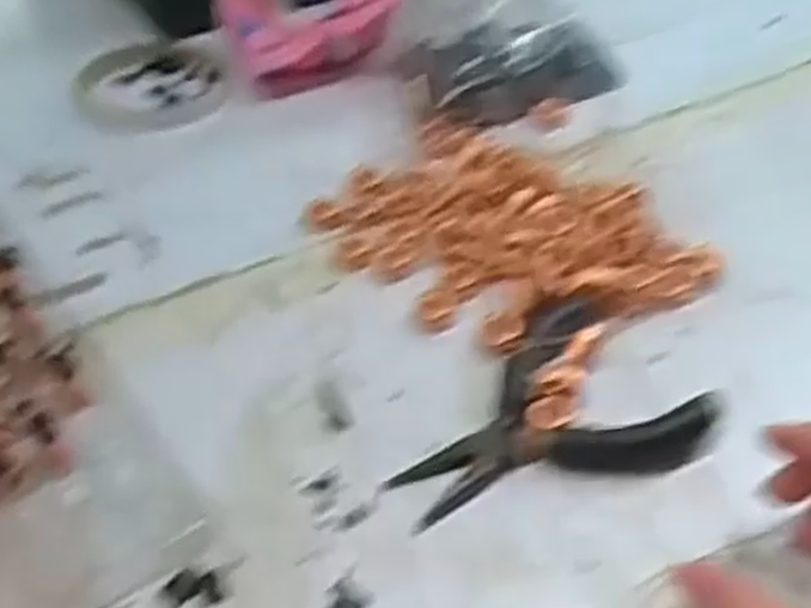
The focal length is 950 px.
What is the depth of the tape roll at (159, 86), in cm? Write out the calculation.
Opposite edges: (72, 91), (226, 80)
Actual span across the view ~ 9.4 cm
Span in the image = sqrt((226 - 72)**2 + (91 - 80)**2) = 154 px
Depth = focal length * actual span / span in the image = 950 * 9.4 / 154 = 58.0 cm
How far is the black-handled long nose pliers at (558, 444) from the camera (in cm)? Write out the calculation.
Opposite edges: (599, 318), (417, 532)
Actual span across the view ~ 11.0 cm
Span in the image = sqrt((599 - 417)**2 + (532 - 318)**2) = 281 px
Depth = focal length * actual span / span in the image = 950 * 11.0 / 281 = 37.2 cm
